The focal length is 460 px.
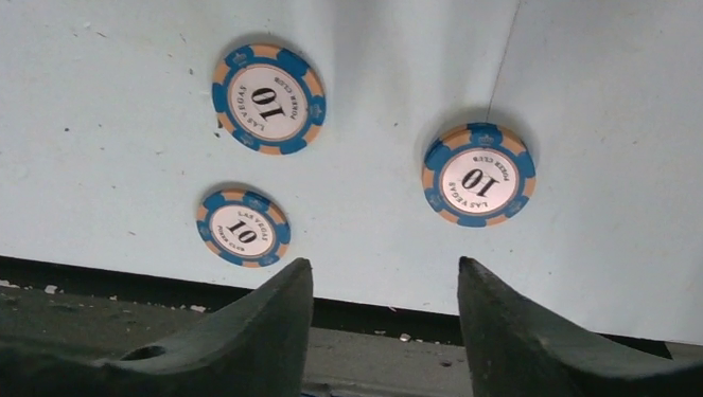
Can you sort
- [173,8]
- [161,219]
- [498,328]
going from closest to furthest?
[498,328] → [173,8] → [161,219]

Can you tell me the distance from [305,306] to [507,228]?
0.294ft

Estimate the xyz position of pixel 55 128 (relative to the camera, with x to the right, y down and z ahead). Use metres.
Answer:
(-0.114, -0.027, 0.186)

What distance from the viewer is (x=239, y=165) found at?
0.182 meters

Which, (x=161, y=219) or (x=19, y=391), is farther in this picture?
(x=161, y=219)

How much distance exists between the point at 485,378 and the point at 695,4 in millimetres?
121

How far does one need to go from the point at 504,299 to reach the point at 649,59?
9.4 centimetres

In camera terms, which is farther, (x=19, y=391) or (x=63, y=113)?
(x=63, y=113)

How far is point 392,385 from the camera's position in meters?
0.241

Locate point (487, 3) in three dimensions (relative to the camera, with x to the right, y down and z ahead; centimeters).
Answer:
(4.1, -5.8, 13.5)

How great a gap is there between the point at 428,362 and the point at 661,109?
15.4 cm

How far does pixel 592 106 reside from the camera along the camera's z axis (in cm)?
14.6

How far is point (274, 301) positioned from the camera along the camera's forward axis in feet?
0.342

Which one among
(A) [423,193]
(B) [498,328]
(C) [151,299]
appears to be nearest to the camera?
(B) [498,328]

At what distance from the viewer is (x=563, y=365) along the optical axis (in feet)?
0.200

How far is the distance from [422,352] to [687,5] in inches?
6.91

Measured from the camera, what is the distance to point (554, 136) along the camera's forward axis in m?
0.153

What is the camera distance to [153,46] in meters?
0.161

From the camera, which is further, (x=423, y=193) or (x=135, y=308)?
(x=135, y=308)

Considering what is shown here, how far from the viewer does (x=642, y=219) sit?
16.5cm

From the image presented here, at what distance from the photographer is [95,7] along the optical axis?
157mm

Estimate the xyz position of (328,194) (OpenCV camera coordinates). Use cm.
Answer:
(-0.9, -0.2, 18.2)

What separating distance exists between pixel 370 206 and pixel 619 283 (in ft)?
0.363
